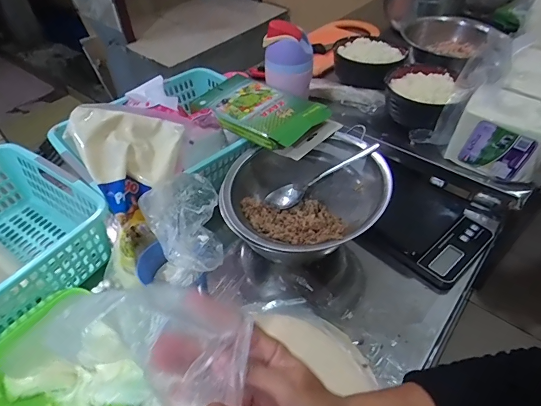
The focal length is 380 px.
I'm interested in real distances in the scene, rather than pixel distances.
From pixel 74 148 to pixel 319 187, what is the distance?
1.051ft

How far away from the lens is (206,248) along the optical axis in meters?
0.41

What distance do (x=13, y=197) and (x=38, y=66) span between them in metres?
2.06

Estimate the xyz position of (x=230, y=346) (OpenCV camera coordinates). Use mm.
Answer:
(-27, 97, 255)

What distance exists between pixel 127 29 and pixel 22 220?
1.21 m

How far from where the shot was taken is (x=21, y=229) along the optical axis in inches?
22.40

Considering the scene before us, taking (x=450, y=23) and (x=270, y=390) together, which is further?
(x=450, y=23)

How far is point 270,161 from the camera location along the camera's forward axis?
0.55 metres

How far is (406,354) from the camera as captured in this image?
42.7 cm

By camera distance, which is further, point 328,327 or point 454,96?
point 454,96

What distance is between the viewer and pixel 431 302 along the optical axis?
18.93 inches

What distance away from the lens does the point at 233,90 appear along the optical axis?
610mm

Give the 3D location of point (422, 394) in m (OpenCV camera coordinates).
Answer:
(0.126, 0.159, 0.312)

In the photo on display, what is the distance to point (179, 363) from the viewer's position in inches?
10.85

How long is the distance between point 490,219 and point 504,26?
0.63 m

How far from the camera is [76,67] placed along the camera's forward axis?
1.94 metres

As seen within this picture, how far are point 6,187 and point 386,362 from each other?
59.1 cm

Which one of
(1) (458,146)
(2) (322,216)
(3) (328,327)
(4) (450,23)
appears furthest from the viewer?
(4) (450,23)

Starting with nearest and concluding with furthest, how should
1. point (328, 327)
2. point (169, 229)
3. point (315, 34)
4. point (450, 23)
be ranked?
point (169, 229) → point (328, 327) → point (450, 23) → point (315, 34)

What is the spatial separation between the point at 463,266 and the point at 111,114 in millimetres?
476

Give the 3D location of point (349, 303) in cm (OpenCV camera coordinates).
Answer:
(10.1, 12.8, 48.0)

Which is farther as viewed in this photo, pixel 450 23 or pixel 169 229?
pixel 450 23

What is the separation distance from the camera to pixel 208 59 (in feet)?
4.92
